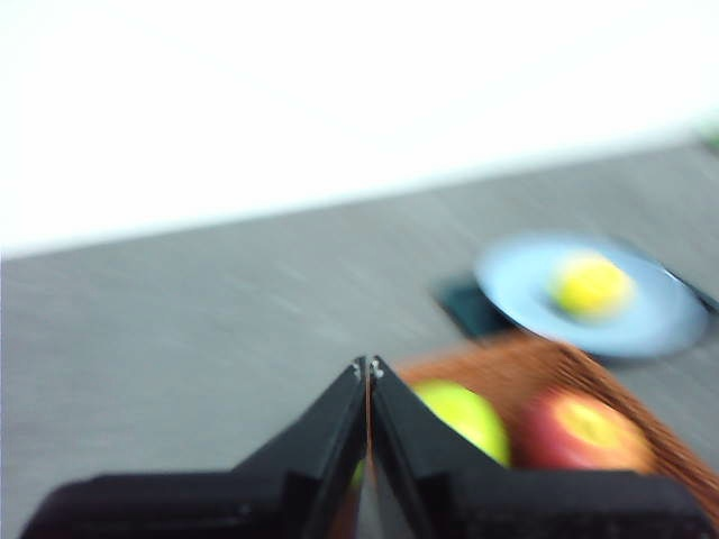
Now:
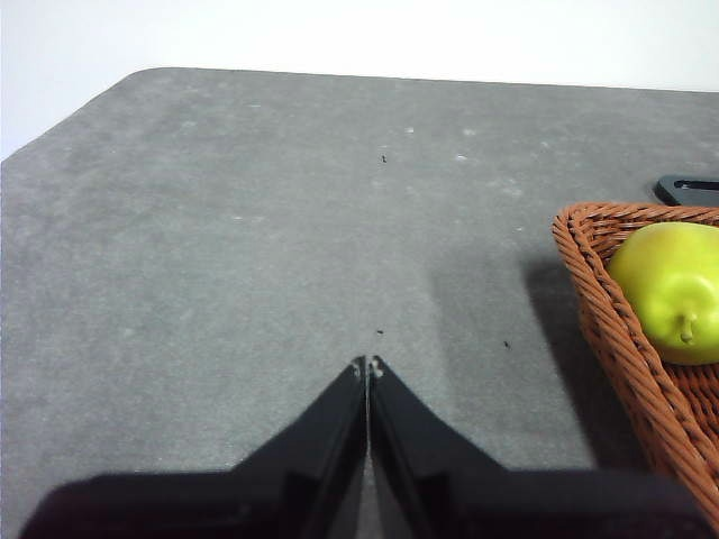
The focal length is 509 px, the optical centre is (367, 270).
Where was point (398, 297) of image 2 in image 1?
hidden
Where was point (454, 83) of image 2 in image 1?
[271, 211]
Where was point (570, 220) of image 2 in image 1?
hidden
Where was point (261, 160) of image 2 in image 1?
[101, 359]
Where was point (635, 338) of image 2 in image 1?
hidden
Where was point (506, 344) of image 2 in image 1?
hidden
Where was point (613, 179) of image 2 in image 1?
[408, 293]
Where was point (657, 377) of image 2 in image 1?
out of view
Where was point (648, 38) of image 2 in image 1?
[418, 143]
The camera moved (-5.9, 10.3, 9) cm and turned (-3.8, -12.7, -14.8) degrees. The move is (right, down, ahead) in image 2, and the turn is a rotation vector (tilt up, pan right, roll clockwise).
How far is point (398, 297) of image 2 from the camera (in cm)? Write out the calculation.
Match in image 1: hidden, so can't triangulate
Estimated depth ≈ 32.7 cm
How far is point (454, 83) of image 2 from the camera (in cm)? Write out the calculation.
Match in image 1: (271, 211)
Lens distortion: small
With the camera's turn undone = (271, 211) rotated by (3.8, 12.7, 14.8) degrees = (406, 170)
Disparity in y = 170 - 83 = 87 px
Pixels from centre = 170 - 270 = -100 px
Depth = (focal length * move down - pixels from centre * move ahead) / disparity = (509 * 10.3 - (-100) * 9) / 87 = (5242.7 - (-900)) / 87 = 6142.7 / 87 = 70.6 cm
